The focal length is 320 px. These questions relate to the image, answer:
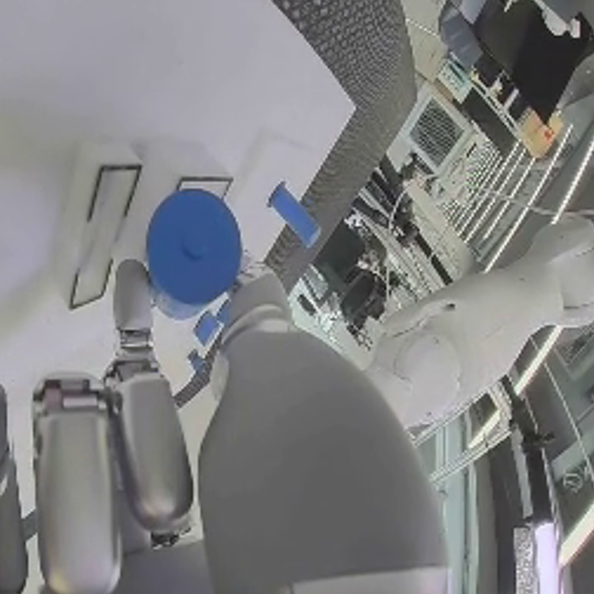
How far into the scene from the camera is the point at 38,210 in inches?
3.25

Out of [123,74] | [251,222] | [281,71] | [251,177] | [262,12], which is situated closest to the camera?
[123,74]

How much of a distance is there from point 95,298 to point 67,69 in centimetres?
8.4

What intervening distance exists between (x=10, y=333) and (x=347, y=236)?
184.8 cm

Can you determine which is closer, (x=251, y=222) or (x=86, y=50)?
(x=86, y=50)

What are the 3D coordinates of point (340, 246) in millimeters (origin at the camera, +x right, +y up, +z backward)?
(258, 237, -1893)

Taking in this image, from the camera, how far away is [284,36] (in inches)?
5.94

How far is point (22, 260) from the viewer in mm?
85

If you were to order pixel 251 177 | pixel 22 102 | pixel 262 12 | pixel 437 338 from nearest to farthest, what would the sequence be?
pixel 22 102 → pixel 262 12 → pixel 251 177 → pixel 437 338

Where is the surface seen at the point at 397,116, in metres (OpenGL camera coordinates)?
(0.182, 0.247, -0.527)

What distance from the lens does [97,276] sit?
0.383 ft

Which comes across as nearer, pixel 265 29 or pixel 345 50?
pixel 265 29

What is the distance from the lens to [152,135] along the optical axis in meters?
0.114

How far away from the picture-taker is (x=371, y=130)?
43.5 cm

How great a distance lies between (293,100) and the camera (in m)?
0.200

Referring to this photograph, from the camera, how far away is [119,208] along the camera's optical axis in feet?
0.342

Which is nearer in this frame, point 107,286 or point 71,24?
point 71,24

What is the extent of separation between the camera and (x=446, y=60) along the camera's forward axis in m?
3.019

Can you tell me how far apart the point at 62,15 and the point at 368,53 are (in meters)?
0.262

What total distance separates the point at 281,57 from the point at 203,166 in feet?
0.233

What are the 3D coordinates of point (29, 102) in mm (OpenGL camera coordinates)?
(-69, 48, -62)

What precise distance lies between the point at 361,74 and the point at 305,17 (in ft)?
0.457

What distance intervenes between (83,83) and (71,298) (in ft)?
0.232
